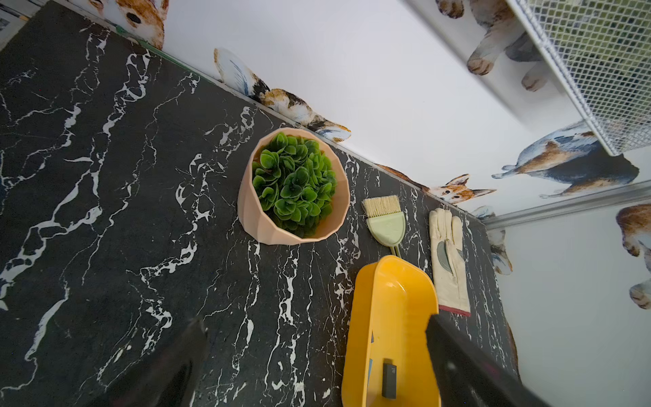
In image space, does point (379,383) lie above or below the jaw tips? below
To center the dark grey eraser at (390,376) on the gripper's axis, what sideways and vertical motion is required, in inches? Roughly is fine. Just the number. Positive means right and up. (5, -13)
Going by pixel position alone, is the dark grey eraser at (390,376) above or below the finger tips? below
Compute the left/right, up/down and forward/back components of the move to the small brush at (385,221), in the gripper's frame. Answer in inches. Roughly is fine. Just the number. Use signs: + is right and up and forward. (6, -7, 14)
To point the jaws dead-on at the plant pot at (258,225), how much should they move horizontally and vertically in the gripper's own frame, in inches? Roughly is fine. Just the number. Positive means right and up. (-3, -2)
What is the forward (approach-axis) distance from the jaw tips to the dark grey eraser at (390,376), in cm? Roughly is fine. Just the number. 15
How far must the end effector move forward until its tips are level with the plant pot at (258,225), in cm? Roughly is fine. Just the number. 16
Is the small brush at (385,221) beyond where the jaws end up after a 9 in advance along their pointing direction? yes
